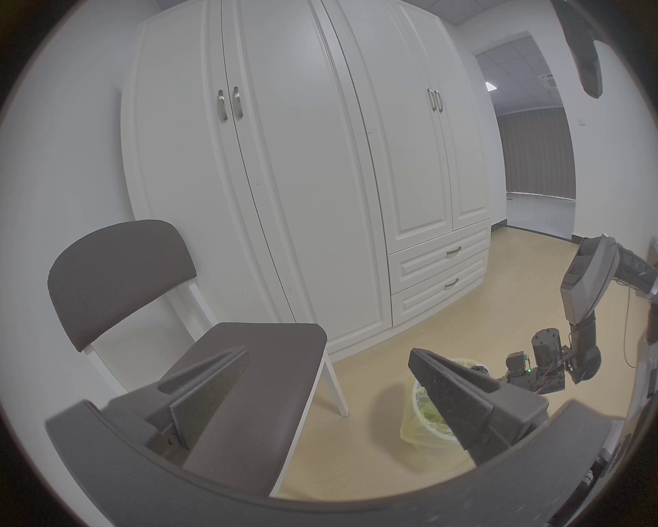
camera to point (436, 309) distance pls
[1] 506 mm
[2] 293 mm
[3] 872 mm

[3] 872 mm

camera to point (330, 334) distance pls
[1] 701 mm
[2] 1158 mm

[1] 701 mm

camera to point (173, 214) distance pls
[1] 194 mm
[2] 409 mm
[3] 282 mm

[2] 409 mm

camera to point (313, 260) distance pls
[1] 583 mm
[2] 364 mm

[1] 583 mm

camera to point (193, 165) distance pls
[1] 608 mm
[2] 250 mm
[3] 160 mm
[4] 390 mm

[4] 390 mm

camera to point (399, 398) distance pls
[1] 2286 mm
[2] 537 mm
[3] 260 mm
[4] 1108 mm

[2] 537 mm

